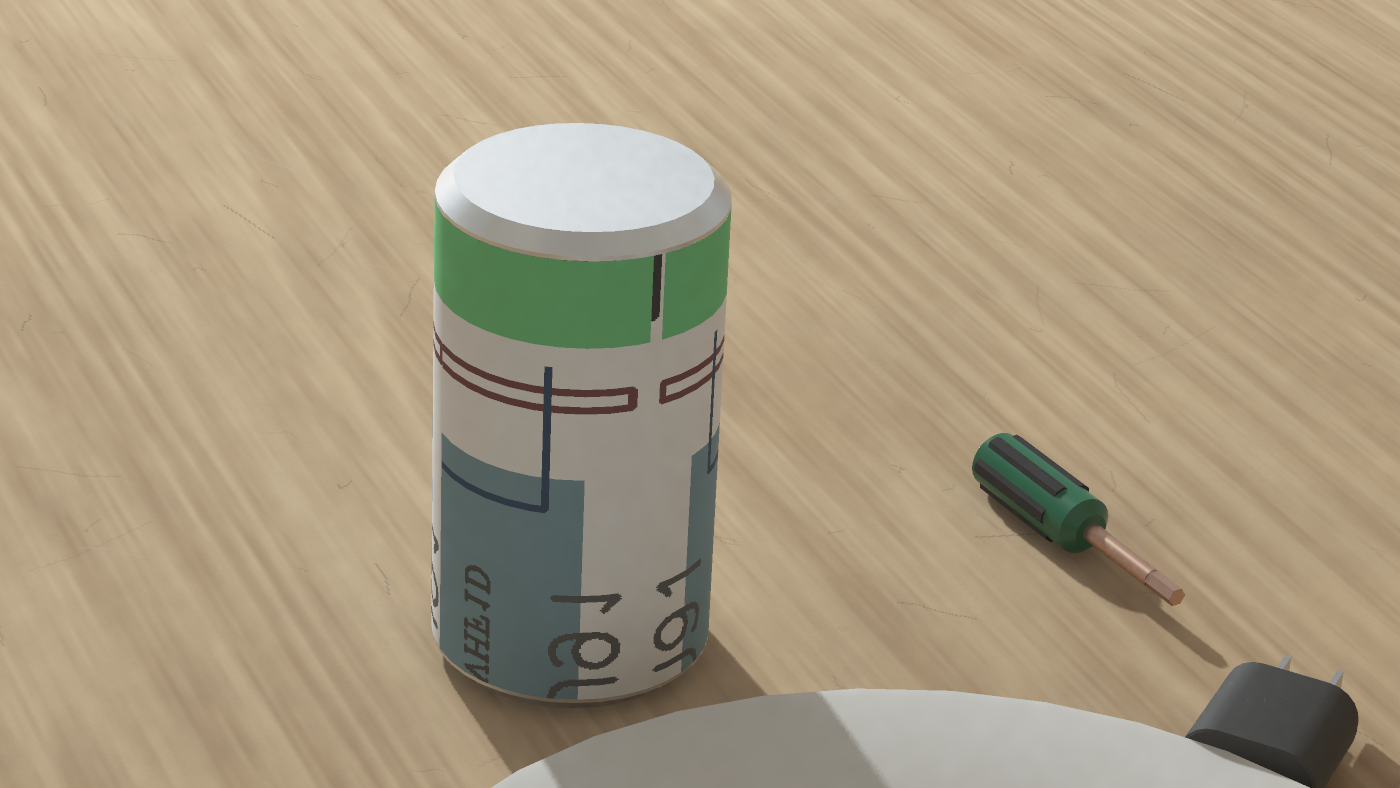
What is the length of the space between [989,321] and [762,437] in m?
0.099

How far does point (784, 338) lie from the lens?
0.944m

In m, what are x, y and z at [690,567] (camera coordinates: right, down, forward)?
(-0.002, 0.040, 0.769)

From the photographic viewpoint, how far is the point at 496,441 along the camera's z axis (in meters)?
0.742

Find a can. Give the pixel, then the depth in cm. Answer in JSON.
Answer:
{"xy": [576, 410], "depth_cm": 73.3}

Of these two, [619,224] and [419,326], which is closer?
[619,224]

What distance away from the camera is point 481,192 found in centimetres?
73.2

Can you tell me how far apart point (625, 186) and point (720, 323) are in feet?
0.125

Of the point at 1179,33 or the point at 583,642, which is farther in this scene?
the point at 1179,33

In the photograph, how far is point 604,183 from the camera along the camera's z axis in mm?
739

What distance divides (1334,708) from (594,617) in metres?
0.169

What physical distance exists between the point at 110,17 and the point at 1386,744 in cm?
54.6

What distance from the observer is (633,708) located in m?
0.776

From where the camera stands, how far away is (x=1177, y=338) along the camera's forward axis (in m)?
0.955

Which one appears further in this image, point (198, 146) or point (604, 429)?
point (198, 146)

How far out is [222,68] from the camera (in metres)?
1.097

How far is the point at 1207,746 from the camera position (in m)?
0.745

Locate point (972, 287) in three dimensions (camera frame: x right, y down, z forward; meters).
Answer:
(0.080, -0.031, 0.979)
